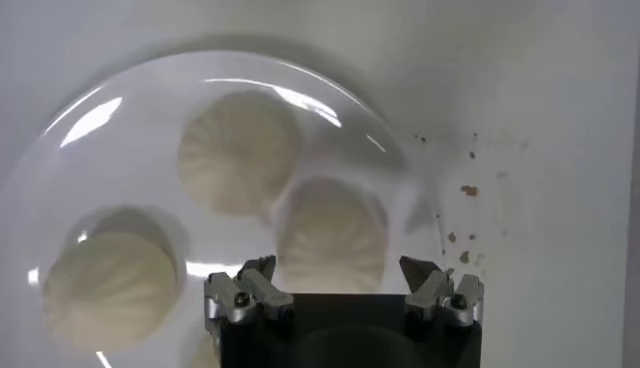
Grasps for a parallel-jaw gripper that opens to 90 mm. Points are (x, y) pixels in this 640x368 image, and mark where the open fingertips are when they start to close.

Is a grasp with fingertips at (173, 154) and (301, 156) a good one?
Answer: Yes

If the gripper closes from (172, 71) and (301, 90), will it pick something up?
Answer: No

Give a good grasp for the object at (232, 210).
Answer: [[188, 201], [286, 121]]

